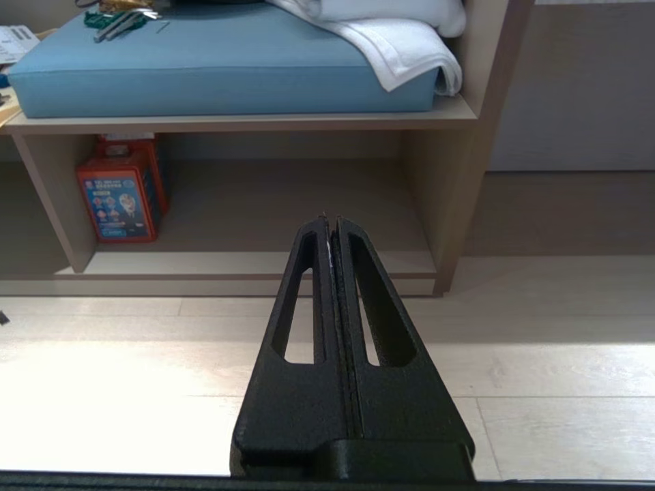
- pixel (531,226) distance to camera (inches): 48.2
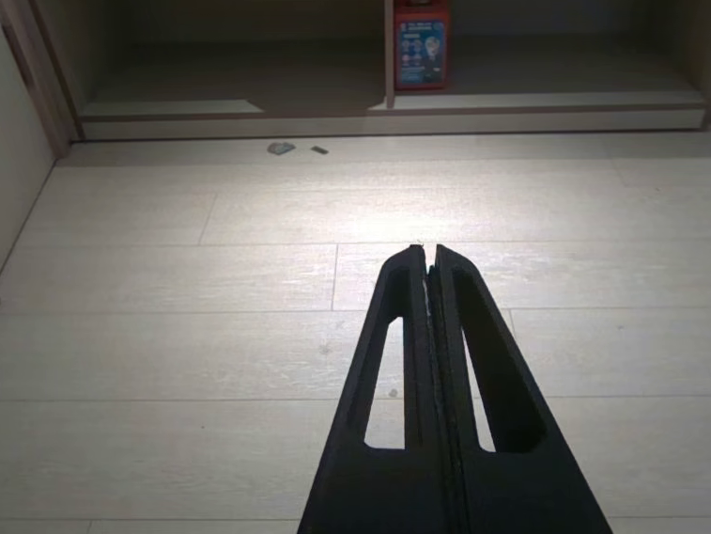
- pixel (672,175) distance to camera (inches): 54.3
